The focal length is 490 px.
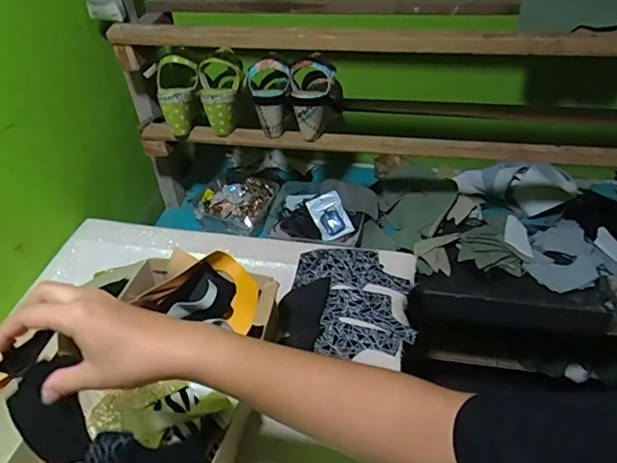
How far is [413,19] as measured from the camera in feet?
2.61

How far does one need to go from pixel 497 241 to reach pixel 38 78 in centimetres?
88.1

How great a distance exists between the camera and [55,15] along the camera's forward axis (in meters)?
0.78

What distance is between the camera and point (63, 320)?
1.078ft

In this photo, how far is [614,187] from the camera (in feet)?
3.55

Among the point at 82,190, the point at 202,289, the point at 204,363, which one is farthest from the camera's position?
the point at 82,190

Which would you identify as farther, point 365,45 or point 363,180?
point 363,180

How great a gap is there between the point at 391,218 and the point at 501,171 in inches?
10.70

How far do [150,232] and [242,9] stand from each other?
1.467ft

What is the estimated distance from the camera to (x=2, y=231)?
0.72m

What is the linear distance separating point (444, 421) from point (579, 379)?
1.04m

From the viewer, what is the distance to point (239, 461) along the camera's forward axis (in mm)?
585

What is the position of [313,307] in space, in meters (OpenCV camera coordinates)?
(0.009, 0.119, 0.752)

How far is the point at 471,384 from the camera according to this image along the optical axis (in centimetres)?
132.6

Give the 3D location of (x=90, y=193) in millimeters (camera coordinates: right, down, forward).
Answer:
(-415, -73, 926)

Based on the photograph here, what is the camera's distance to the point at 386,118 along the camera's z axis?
1061 millimetres

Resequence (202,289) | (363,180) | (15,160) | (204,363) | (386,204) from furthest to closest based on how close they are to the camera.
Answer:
(363,180)
(386,204)
(15,160)
(202,289)
(204,363)

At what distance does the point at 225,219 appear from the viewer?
102.4 cm

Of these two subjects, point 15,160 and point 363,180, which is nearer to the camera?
point 15,160

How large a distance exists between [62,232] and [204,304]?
392 mm

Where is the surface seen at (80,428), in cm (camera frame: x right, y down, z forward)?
(-18.0, 15.6, 38.3)

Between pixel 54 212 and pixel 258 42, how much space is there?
447 millimetres
